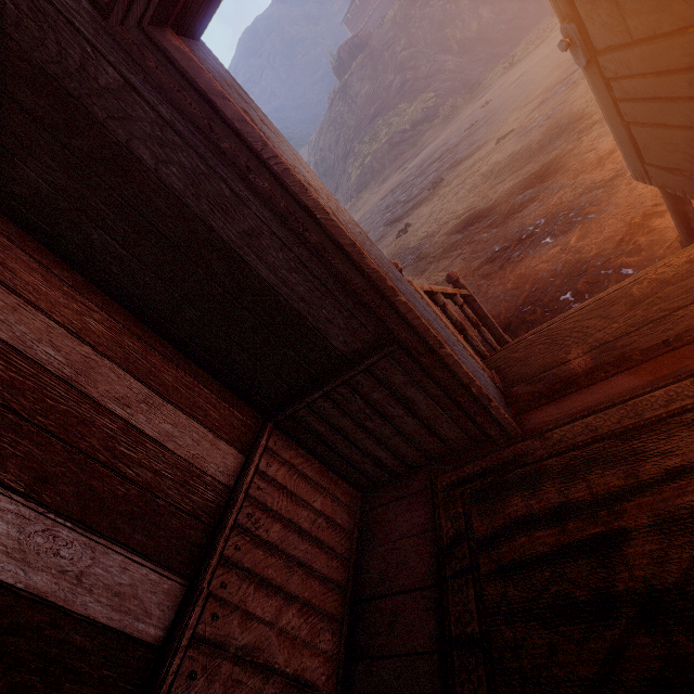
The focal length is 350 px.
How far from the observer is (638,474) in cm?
132

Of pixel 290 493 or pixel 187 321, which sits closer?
pixel 187 321

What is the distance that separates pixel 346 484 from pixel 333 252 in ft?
5.20

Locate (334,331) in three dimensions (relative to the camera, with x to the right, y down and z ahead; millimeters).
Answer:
(-61, -76, 1686)

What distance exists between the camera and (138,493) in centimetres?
141

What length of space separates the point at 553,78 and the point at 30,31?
13454 millimetres

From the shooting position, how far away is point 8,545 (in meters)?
1.07

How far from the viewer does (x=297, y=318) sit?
167cm

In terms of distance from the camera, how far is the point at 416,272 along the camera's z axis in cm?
729

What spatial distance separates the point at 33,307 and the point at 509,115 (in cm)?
1364

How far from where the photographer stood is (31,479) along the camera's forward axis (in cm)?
119

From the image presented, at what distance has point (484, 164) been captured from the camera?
892cm

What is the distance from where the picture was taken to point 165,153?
1.33 m

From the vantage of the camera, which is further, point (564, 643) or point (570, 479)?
point (570, 479)

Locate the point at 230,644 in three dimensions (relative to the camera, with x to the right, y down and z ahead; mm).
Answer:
(-452, 1154, 1345)

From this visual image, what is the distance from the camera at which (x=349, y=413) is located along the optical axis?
1.94 metres

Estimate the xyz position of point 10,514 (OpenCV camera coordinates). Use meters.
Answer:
(-1.08, 0.54, 1.11)

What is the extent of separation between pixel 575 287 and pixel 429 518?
122 inches

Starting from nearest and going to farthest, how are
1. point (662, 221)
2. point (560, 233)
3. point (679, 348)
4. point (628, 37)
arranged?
point (679, 348)
point (628, 37)
point (662, 221)
point (560, 233)

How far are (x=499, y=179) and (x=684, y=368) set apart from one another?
7.46m

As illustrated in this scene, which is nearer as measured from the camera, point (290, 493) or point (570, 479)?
point (570, 479)

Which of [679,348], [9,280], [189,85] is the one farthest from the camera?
[679,348]

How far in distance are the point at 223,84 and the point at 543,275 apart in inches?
161
